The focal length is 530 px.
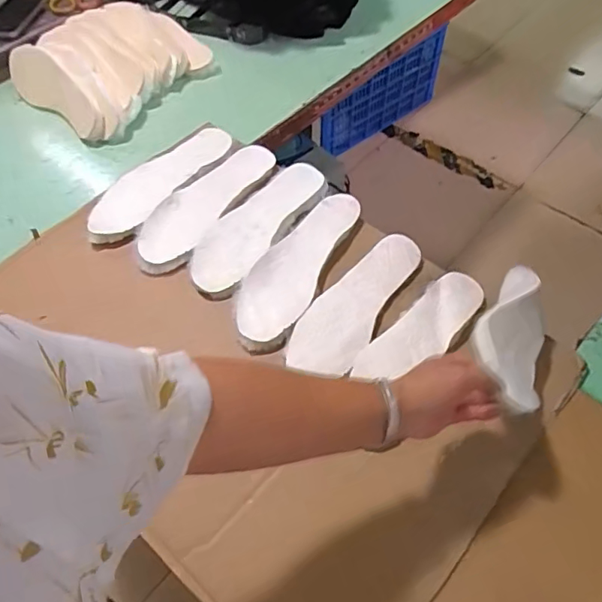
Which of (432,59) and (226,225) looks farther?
(432,59)

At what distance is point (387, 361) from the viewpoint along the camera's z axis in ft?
2.15

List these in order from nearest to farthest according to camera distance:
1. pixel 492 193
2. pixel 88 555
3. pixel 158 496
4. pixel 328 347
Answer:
pixel 88 555 → pixel 158 496 → pixel 328 347 → pixel 492 193

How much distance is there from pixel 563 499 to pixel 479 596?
0.14 metres

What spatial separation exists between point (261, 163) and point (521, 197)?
4.047ft

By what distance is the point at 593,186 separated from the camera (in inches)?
65.40

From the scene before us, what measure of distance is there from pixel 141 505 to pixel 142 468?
2.1 cm

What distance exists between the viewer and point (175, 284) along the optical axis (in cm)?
74.2

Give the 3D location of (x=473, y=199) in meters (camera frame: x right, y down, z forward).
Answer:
(0.585, -0.344, 1.821)

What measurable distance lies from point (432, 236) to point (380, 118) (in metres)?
0.47

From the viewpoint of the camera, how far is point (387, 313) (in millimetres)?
692

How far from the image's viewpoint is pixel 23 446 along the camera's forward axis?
199 mm

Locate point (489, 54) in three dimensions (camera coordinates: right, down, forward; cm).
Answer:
(75.2, -98.7, 217.0)

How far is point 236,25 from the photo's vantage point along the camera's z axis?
1.09 m

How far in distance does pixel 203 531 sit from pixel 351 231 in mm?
444

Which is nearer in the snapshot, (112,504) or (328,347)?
(112,504)

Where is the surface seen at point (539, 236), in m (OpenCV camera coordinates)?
(0.753, -0.201, 1.691)

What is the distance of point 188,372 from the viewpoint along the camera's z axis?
14.19 inches

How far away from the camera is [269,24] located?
1057mm

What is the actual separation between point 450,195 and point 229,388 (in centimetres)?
160.9

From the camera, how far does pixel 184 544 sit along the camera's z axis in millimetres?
545

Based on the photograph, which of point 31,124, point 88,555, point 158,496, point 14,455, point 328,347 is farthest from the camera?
point 31,124

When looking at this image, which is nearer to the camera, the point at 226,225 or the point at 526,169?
the point at 226,225
